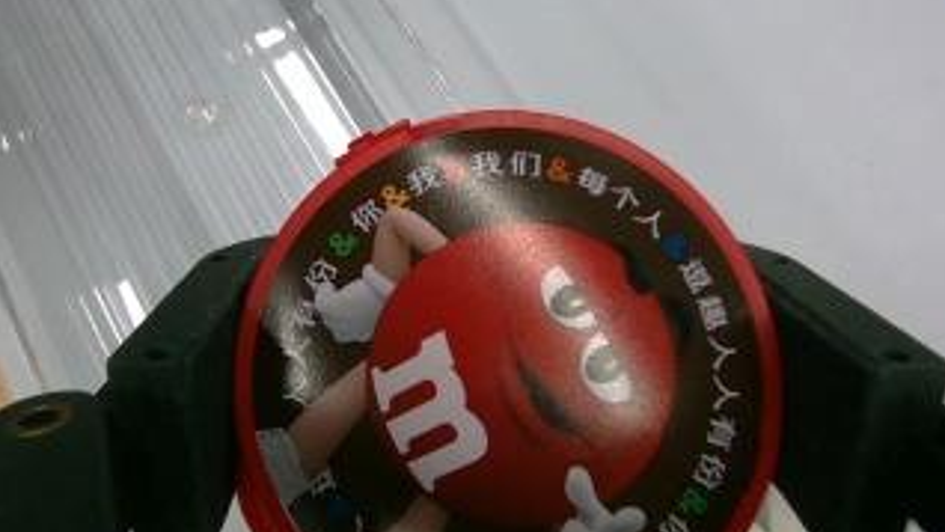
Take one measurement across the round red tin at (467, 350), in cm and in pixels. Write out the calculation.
Physical span ≈ 6.1 cm
Edge pixels: (239, 350), (774, 350)
Apparent span = 774 - 239 = 535 px
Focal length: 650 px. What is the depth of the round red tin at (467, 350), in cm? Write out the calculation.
Depth = focal length × physical span / apparent span = 650 × 6.1 / 535 = 7.4 cm
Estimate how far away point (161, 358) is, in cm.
6.6
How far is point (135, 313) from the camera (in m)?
0.264
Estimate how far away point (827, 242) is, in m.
0.296
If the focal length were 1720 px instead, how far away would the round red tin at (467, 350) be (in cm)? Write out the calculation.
Depth = focal length × physical span / apparent span = 1720 × 6.1 / 535 = 19.6 cm
